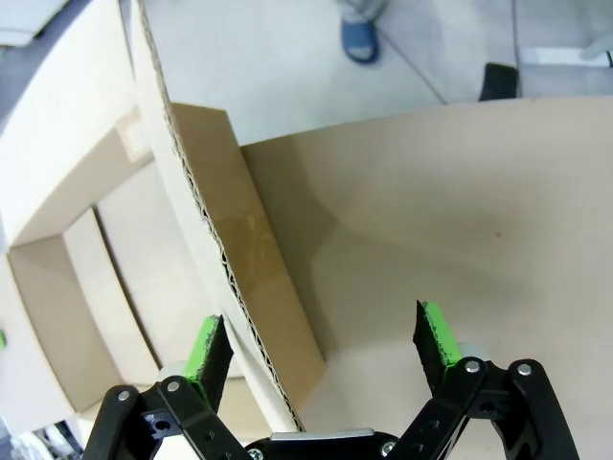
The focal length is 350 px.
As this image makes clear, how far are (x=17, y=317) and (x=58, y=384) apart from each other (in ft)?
0.348

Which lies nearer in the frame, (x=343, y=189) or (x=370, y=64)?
(x=343, y=189)

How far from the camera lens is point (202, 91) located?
1.348m

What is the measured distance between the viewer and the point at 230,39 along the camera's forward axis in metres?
1.242

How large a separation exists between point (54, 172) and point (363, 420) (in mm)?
377

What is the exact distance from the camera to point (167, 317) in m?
0.373

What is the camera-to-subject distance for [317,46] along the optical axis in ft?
3.640

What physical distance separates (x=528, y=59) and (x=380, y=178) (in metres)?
1.060

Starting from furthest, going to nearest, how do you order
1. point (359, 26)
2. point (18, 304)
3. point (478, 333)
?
point (359, 26), point (18, 304), point (478, 333)

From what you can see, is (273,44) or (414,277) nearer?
(414,277)

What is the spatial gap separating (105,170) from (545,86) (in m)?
1.205

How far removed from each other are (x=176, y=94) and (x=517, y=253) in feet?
5.078

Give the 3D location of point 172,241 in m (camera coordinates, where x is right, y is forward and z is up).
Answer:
(-0.140, 0.346, -0.004)

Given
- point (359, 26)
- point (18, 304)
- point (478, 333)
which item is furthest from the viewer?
point (359, 26)

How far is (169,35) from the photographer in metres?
1.357

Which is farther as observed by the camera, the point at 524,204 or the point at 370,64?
the point at 370,64

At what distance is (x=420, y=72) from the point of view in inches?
40.64

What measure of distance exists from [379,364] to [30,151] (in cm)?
40.1

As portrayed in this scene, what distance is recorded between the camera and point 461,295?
0.812 feet

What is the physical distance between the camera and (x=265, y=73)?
1.200m

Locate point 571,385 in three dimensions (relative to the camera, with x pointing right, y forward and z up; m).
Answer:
(0.225, 0.217, -0.126)

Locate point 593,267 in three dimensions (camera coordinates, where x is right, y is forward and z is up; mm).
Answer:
(216, 200, -23)

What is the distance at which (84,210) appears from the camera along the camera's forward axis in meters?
0.383
